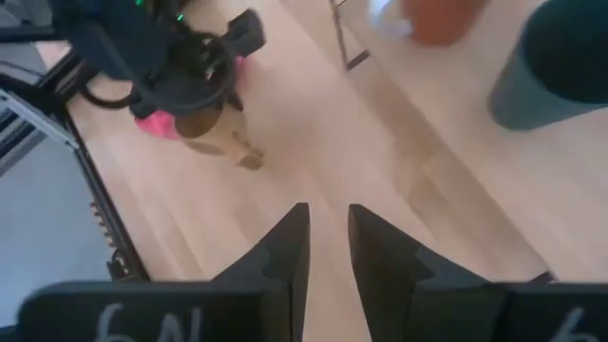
[request] Is the cup @ 537,89 leftward or rightward of the gripper?
[reply] right
[request] the depth at the cup @ 537,89?
[reply] approximately 20.0 cm
[request] Gripper vs the cup @ 537,89 in the camera picture: move up or move down to point straight at it?
[reply] up
